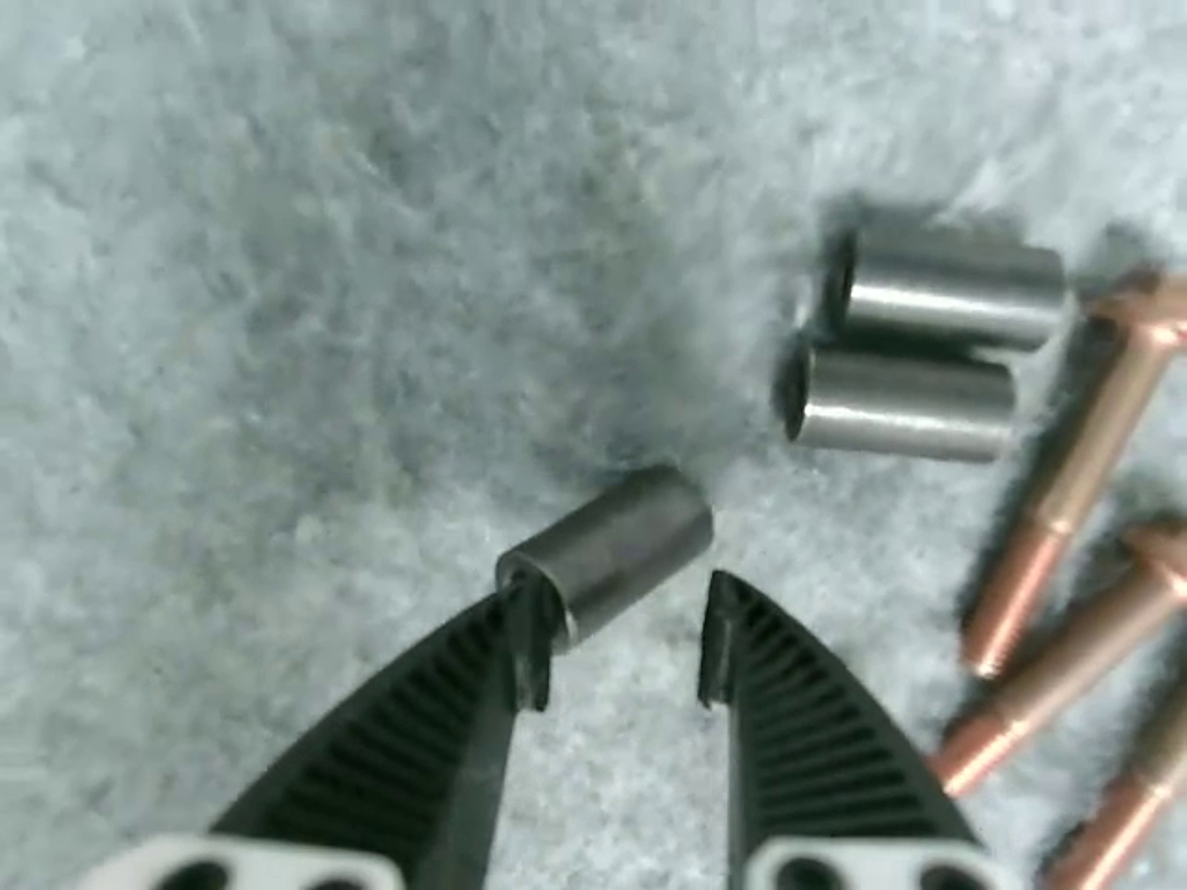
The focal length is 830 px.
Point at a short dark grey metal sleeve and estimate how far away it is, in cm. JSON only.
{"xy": [644, 529], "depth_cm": 12.8}
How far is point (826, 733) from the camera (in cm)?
9.3
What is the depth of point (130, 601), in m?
0.148
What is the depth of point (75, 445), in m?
0.147
